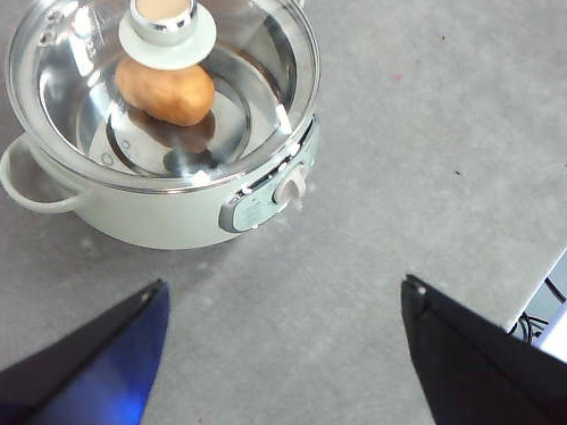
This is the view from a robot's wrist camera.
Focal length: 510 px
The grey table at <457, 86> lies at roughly 59.2 cm from the camera.
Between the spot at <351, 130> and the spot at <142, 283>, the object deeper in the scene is the spot at <351, 130>.
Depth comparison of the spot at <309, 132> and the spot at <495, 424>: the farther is the spot at <309, 132>.
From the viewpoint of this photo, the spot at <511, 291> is 49.9 cm away.
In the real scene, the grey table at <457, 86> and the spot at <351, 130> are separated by 14.3 cm, point to point.
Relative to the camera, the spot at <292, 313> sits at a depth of 47.3 cm.
